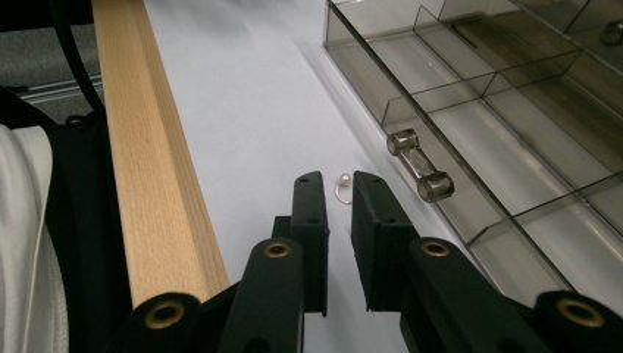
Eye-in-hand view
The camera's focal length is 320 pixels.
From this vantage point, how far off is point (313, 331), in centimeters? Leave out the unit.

10.9

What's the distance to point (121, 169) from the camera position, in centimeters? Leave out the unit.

16.6

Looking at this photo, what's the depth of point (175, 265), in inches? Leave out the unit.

5.5

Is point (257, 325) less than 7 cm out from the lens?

Yes.

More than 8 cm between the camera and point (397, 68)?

Yes.

